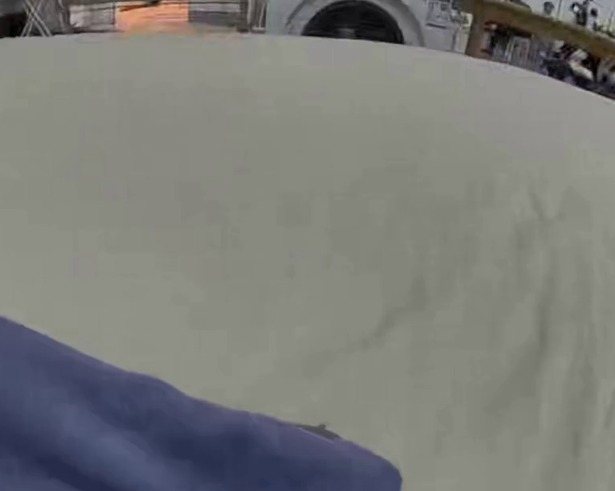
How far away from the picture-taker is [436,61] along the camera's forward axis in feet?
2.630

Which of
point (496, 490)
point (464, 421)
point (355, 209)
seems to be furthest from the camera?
point (355, 209)

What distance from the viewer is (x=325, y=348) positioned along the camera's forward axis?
0.547 ft

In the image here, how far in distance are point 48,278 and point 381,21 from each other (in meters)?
1.479

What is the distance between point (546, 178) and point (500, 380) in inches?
9.78

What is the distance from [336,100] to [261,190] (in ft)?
0.729

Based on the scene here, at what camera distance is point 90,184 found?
0.254m

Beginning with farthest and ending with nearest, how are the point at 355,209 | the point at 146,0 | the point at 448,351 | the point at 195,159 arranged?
1. the point at 146,0
2. the point at 195,159
3. the point at 355,209
4. the point at 448,351

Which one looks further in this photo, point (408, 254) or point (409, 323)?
point (408, 254)

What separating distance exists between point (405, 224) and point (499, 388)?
11.5 cm

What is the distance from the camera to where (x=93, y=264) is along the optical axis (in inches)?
7.58

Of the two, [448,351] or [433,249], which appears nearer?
[448,351]

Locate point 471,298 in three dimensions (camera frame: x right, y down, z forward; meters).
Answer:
(0.076, 0.023, 0.202)

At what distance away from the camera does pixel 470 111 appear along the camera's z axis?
0.492 meters

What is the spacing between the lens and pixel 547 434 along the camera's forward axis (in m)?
0.141

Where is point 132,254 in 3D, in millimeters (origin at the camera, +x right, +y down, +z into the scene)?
(-82, 3, 201)

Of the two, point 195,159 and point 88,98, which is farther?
point 88,98

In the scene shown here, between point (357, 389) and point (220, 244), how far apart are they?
0.330ft

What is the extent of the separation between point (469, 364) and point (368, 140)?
230 millimetres

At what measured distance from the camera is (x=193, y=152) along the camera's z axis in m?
0.304

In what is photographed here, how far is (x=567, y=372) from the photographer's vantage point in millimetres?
167

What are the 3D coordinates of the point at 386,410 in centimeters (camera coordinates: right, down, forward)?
(2.8, 5.5, 14.6)

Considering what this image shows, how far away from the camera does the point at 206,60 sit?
23.01 inches
